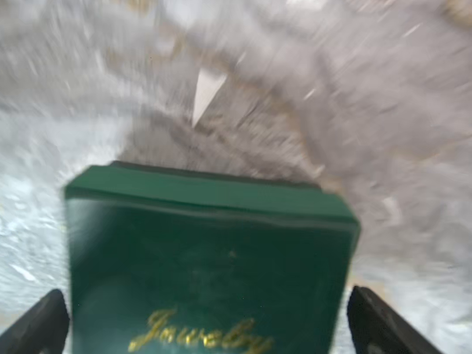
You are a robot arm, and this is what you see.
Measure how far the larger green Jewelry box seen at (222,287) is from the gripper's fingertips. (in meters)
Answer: I estimate 0.014m.
